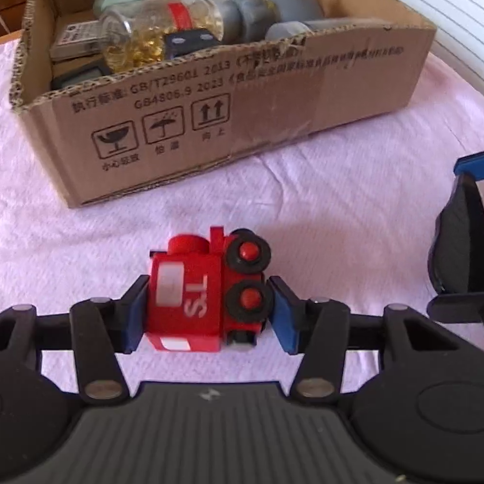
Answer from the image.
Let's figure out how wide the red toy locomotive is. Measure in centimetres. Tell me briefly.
Approximately 4.6 cm.
